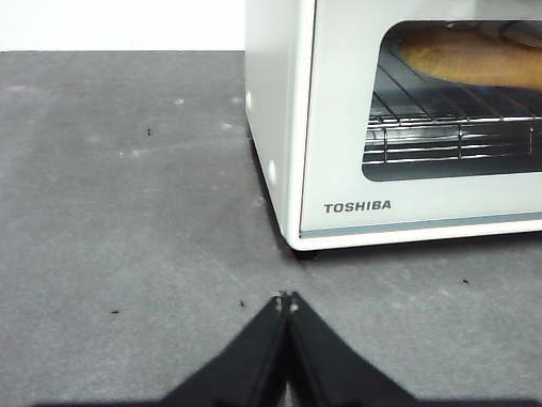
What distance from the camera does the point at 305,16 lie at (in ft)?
0.711

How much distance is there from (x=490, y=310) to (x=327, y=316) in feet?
0.318

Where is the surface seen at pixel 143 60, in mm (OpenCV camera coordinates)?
(-163, -184, 633)

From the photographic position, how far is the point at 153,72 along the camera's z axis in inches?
23.45

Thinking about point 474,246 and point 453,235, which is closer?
point 453,235

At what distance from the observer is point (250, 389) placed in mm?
81

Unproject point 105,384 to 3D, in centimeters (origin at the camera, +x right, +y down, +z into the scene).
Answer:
(-7.9, 8.7, 23.5)

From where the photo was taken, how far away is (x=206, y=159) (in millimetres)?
420

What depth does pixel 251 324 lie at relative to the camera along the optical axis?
0.108 meters

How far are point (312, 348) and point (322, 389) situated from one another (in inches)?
0.59

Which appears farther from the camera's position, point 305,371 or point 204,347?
point 204,347

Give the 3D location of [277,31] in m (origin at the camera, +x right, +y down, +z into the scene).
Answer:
(0.004, -0.093, 0.265)

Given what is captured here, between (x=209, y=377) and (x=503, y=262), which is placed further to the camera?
(x=503, y=262)

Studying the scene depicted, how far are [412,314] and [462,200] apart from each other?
7.4 cm

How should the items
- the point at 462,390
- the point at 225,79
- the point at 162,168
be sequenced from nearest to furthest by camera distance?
the point at 462,390
the point at 162,168
the point at 225,79

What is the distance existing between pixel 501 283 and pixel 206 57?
485 millimetres

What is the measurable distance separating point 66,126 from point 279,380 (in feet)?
1.387

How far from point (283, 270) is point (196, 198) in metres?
0.103

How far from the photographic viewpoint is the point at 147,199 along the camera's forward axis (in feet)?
1.204

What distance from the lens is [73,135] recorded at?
0.451m

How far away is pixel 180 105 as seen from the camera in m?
0.516

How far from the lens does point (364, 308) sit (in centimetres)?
27.9

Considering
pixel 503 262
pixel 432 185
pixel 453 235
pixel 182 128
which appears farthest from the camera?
pixel 182 128
